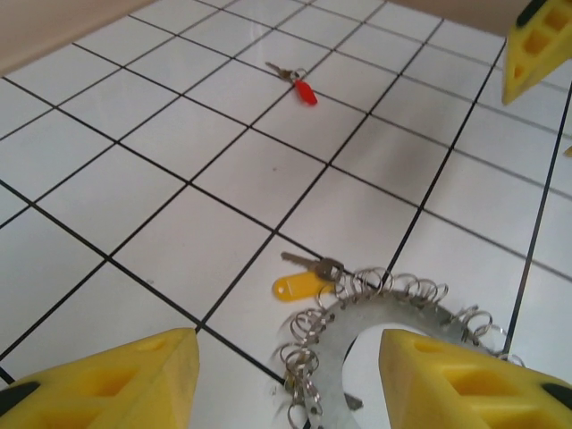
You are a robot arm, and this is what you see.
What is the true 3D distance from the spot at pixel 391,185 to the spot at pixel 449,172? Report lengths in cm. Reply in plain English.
Going straight from the spot at pixel 391,185 to the spot at pixel 449,172 covers 6.8 cm.

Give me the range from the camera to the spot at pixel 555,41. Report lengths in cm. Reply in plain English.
The camera depth at the spot at pixel 555,41 is 17.4 cm.

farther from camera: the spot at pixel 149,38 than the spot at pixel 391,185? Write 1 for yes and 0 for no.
1

